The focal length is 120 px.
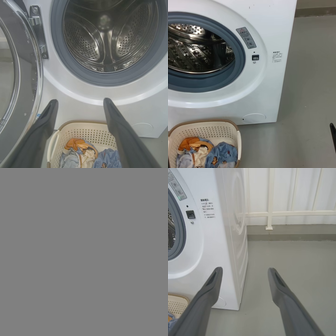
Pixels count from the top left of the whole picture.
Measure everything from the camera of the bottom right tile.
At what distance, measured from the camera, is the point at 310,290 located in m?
0.65

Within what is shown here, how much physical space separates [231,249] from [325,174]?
1095mm

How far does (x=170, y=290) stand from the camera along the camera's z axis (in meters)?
0.49

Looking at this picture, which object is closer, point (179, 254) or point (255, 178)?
point (179, 254)

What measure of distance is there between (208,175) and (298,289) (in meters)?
0.65

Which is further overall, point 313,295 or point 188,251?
point 313,295

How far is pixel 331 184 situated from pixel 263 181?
567 millimetres

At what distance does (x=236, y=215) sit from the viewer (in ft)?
1.46

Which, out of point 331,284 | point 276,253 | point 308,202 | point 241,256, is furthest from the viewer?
point 308,202

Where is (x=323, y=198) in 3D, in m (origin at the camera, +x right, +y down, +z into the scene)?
(0.634, -0.475, 1.077)

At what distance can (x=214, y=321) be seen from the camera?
510mm

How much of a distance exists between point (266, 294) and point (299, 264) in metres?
0.35

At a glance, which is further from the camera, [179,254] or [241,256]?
[241,256]

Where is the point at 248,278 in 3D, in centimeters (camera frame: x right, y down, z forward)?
(-2.0, 16.5, 73.0)

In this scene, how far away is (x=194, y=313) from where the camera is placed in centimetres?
5.9

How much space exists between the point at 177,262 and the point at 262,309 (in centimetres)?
42.6

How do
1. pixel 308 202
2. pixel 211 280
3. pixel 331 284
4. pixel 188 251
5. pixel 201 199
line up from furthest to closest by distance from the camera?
pixel 308 202, pixel 331 284, pixel 188 251, pixel 201 199, pixel 211 280

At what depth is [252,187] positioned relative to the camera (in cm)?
106.2

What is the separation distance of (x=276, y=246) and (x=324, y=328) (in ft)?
2.26

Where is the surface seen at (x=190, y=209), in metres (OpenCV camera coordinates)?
(-0.162, -0.114, 0.295)

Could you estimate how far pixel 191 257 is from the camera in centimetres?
38.9

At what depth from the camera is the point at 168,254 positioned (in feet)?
1.29

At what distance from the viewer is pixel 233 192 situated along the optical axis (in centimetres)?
38.2
